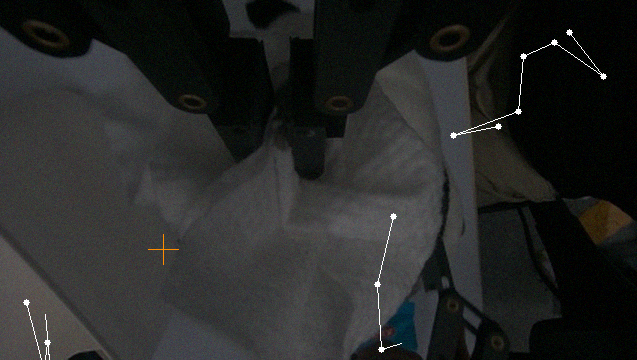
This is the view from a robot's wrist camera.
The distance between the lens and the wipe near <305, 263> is 9.2 cm.
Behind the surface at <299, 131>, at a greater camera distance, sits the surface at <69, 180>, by 17.4 cm.
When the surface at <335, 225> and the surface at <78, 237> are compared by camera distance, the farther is the surface at <78, 237>.
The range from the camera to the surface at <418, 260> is 9.9 cm.
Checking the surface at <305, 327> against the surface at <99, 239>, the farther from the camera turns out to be the surface at <99, 239>.
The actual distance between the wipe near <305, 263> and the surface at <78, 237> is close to 23.7 cm.
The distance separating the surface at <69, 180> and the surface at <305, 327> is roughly 25.5 cm.
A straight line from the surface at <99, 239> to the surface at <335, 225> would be 25.5 cm long.
